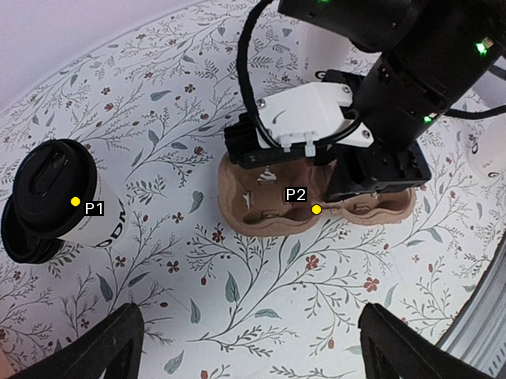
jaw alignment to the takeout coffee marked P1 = 13.4 cm left and 0.1 cm up
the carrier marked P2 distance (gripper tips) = 17.9 cm
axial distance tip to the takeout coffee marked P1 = 9.0 cm
